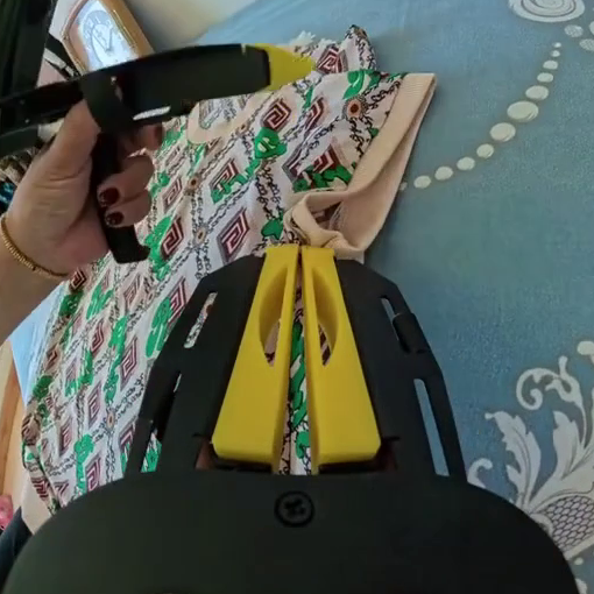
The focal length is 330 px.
What distance separates the spot at <16, 339> from the spot at <462, 120>? (Unit: centimeters) Use a full sentence.
The distance of the spot at <16, 339> from the spot at <462, 120> is about 118.1 centimetres.

How far back from the lens is the spot at <42, 393>? (Unit: centimeters) Use a full sentence.
The camera is separated from the spot at <42, 393> by 48.5 centimetres.

Give the depth of the spot at <556, 447> relative to the camera. (Unit: centimeters) Use a full sentence.
The spot at <556, 447> is at a depth of 11.1 centimetres.

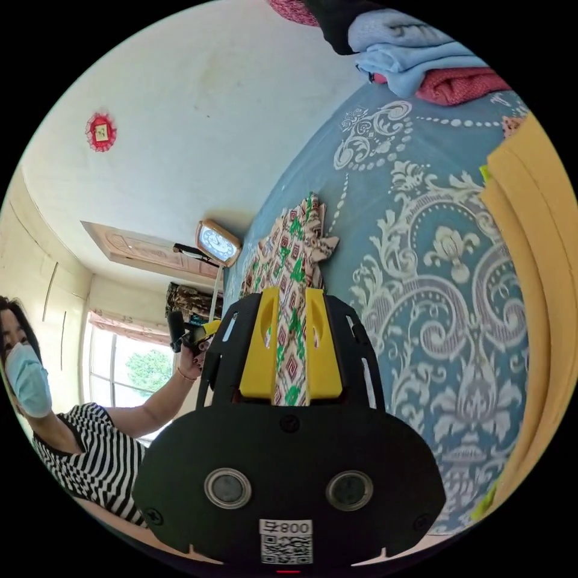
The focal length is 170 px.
What distance separates the spot at <395, 250> from the spot at <218, 223>? (Unit: centimeters) Use a full sentence.
The distance of the spot at <395, 250> from the spot at <218, 223> is about 125.0 centimetres.

How far back from the lens is the spot at <218, 223>? (Unit: centimeters) Use a full sentence.
The camera is separated from the spot at <218, 223> by 112.7 centimetres.

Give the depth of the spot at <389, 393> relative to the camera. (Unit: centimeters) Use a full sentence.
The spot at <389, 393> is at a depth of 15.5 centimetres.

